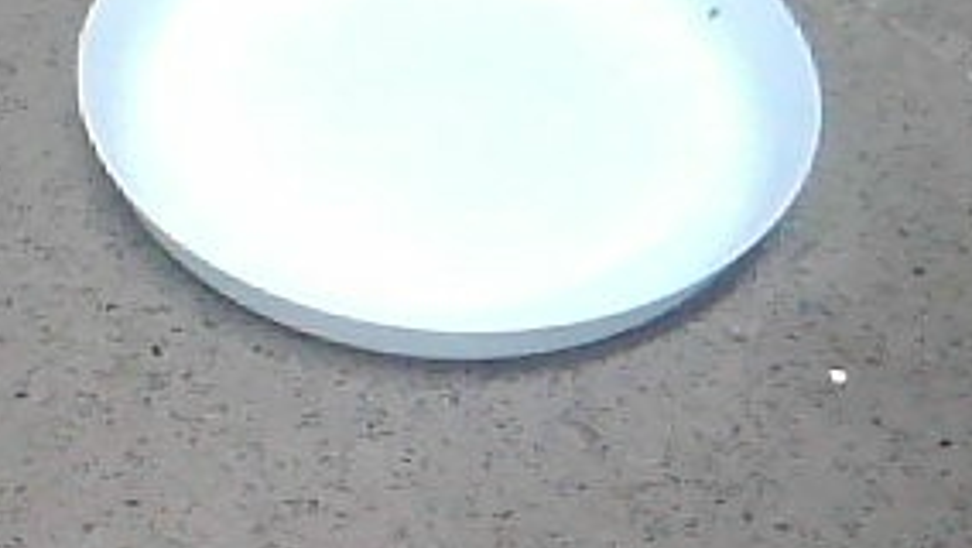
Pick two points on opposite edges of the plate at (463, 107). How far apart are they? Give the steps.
True size: about 18.2 cm
Edge pixels: (80, 106), (819, 106)
Size in pixels = 819 - 80 = 739 px
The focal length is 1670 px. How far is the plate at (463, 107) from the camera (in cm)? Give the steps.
Distance from the camera = focal length * true size / size in pixels = 1670 * 18.2 / 739 = 41.1 cm
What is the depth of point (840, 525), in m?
0.36
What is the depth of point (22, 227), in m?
0.41
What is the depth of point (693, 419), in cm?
37.8
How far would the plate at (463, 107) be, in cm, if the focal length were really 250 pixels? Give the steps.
Distance from the camera = focal length * true size / size in pixels = 250 * 18.2 / 739 = 6.2 cm
